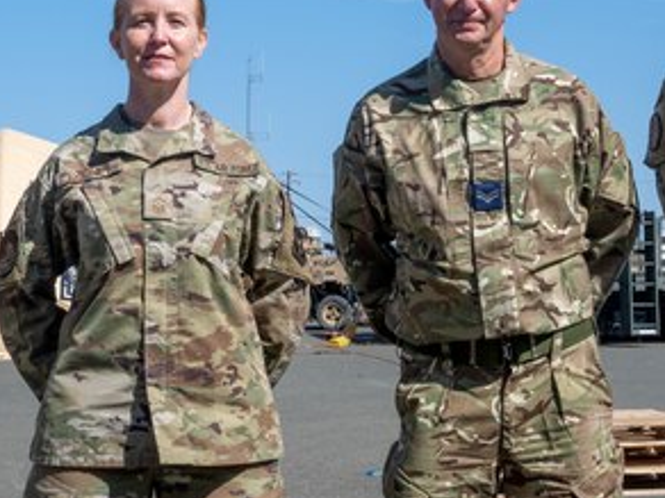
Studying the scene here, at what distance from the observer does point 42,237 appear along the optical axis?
13.0 feet

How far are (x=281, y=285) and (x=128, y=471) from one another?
2.33 feet

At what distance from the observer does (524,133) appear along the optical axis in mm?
3928

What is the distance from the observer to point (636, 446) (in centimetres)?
830

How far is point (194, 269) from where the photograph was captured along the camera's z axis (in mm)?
3804

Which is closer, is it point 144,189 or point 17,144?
point 144,189

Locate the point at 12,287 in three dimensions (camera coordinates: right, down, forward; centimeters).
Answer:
(-88, 11, 395)

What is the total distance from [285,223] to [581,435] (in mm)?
1021

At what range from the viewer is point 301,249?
434 cm

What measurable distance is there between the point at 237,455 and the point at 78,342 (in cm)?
52

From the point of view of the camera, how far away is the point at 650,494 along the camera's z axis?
813 cm

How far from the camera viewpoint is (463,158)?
3931 millimetres

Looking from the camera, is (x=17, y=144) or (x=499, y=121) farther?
(x=17, y=144)

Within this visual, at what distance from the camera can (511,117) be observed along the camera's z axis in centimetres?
394

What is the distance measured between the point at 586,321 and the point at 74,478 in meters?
1.43

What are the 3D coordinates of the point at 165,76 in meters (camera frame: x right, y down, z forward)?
(-0.45, -0.47, 3.84)

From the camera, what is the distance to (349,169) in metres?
4.15

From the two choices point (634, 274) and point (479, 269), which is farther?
point (634, 274)

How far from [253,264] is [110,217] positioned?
0.44 m

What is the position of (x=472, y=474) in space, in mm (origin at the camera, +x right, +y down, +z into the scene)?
(365, 587, 3773)

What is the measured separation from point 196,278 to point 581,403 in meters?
1.07
